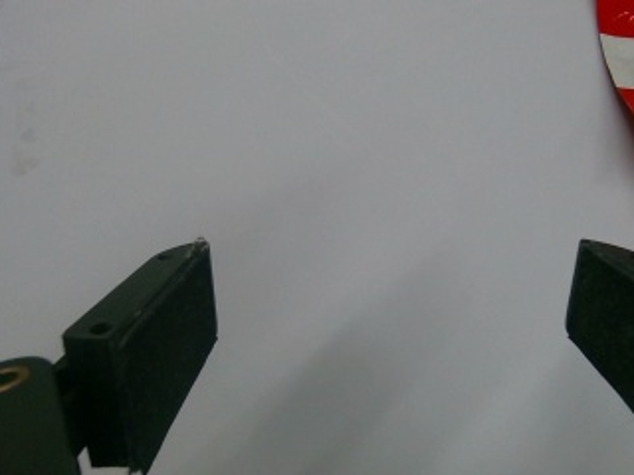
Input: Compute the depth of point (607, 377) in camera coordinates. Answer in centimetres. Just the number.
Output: 8.2
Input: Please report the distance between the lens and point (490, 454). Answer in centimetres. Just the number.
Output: 12.6
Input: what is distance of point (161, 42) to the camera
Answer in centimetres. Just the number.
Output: 26.9
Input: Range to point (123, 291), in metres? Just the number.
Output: 0.077
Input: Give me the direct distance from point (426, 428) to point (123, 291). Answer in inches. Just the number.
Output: 4.0
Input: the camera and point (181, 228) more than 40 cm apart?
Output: no
